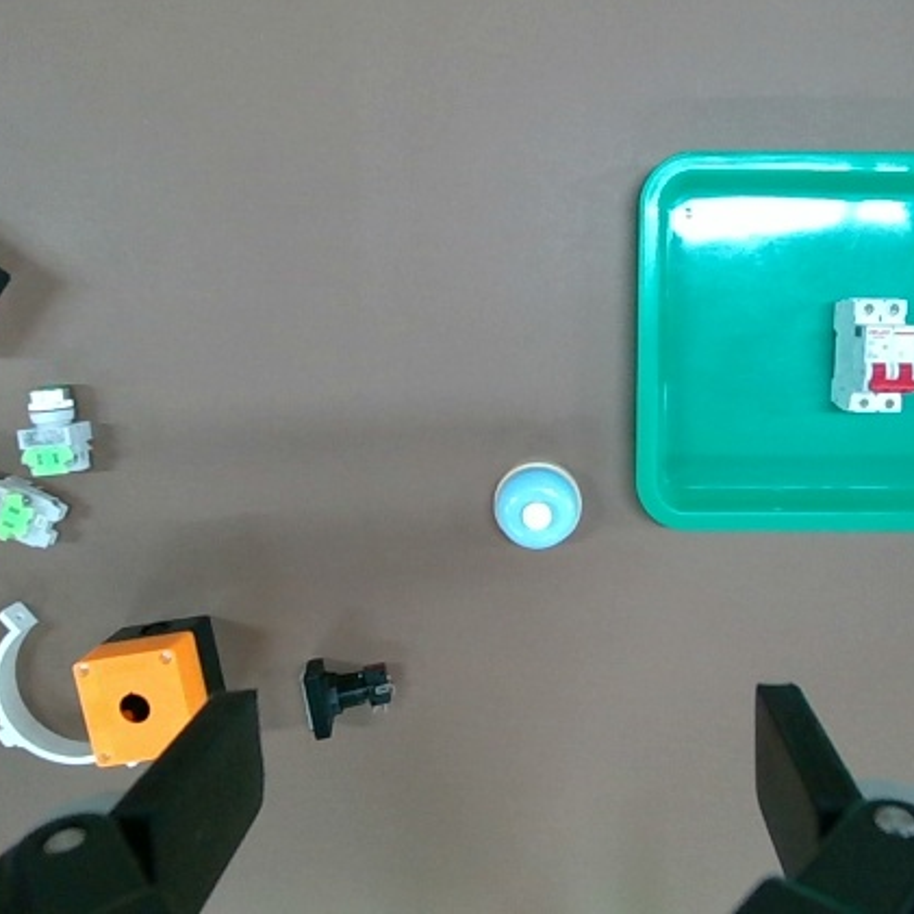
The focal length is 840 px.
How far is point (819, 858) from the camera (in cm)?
10.0
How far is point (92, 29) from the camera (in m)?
0.582
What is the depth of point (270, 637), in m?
0.639
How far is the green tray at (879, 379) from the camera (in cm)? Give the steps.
True size ~ 26.1 cm
Edges: (879, 155), (879, 528)
Apparent size = 528 - 155 = 373 px
Distance = focal length * true size / apparent size = 840 * 26.1 / 373 = 58.8 cm
